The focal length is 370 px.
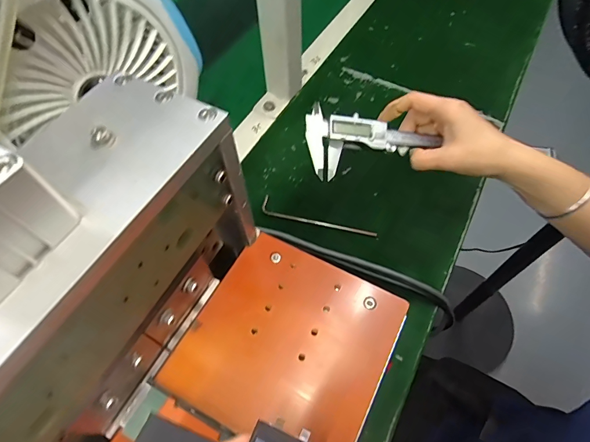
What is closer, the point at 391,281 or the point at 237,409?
the point at 237,409

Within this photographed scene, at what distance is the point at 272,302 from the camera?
29.1 cm

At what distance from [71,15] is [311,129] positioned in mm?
226

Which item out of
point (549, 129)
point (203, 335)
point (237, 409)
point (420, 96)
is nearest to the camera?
point (237, 409)

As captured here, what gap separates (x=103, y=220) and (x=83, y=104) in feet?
0.247

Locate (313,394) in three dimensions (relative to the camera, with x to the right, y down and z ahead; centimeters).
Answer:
(1.3, 12.0, 25.6)

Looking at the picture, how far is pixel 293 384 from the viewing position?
10.22 inches

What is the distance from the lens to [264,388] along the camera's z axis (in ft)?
0.847

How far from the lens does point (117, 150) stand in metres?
0.200

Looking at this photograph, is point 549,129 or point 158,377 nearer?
point 158,377

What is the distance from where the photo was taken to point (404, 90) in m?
0.566

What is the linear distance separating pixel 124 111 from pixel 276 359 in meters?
0.188

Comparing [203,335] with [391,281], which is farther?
[391,281]

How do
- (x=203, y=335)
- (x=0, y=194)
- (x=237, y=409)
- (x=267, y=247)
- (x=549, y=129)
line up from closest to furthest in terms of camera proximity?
(x=0, y=194), (x=237, y=409), (x=203, y=335), (x=267, y=247), (x=549, y=129)

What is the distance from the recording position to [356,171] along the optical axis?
1.595 feet

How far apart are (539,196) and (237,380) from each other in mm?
323

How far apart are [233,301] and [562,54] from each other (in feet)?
1.652

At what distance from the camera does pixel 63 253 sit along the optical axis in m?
0.169

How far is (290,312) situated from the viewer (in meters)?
0.287

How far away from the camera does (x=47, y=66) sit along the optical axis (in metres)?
0.330

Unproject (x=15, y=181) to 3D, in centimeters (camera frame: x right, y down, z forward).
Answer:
(-10.1, -1.4, 14.1)

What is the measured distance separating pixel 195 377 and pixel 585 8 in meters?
0.550

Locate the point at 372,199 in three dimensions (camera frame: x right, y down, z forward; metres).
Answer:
(0.099, -0.028, 0.470)
